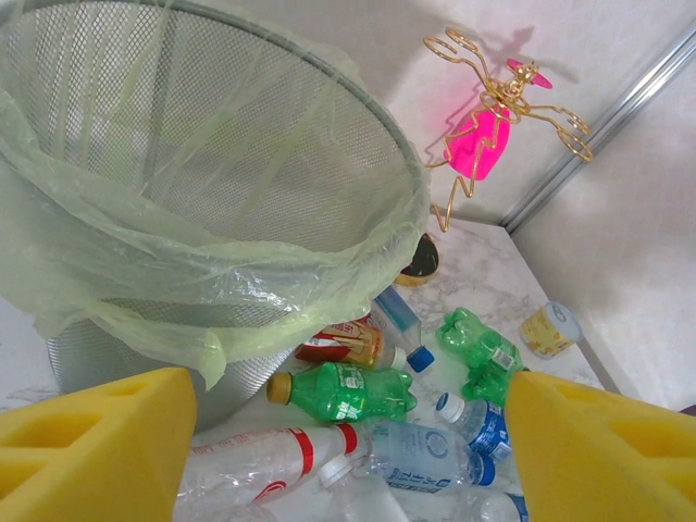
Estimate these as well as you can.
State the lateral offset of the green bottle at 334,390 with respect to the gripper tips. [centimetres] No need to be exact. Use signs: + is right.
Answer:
-2
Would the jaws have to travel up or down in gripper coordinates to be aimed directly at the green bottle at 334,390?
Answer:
down
